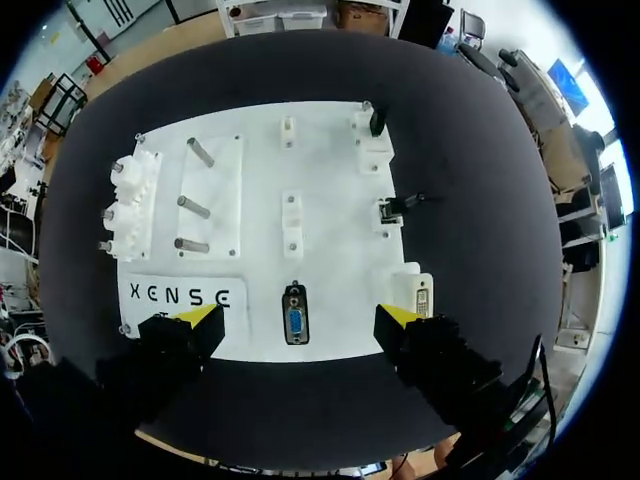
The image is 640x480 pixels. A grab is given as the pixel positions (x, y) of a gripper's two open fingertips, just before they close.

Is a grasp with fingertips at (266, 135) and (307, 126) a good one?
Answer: Yes

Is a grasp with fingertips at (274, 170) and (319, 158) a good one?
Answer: No

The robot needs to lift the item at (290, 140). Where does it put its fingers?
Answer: [[271, 134], [307, 133]]

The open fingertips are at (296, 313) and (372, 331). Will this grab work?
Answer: No

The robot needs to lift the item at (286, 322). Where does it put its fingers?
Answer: [[271, 310], [322, 307]]

